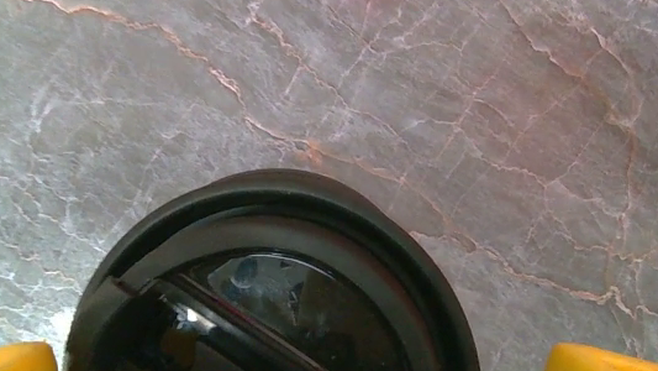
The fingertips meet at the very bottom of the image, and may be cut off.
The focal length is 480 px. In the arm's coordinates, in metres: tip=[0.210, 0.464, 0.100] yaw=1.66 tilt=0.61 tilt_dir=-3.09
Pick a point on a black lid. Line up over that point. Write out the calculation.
Black lid: at (268, 336)
Where the gripper would land: (302, 367)
Error right in the picture ≈ -0.005 m
Error up in the picture ≈ 0.007 m
Picture right, in the arm's axes = (cos(yaw), sin(yaw)) = (cos(1.66), sin(1.66)) = (-0.089, 0.996)
Picture up, in the arm's axes = (-sin(yaw), cos(yaw)) = (-0.996, -0.089)
Move = error right × picture right + error up × picture up = -0.005 × (-0.089, 0.996) + 0.007 × (-0.996, -0.089) = (-0.007, -0.006) m
Goal = tip + move = (0.210, 0.464) + (-0.007, -0.006) = (0.203, 0.458) m
Distance to move = √((-0.007)² + (-0.006)²) = 0.009 m
Lined up to begin with (within 0.02 m)? 0.009 < 0.02, so yes
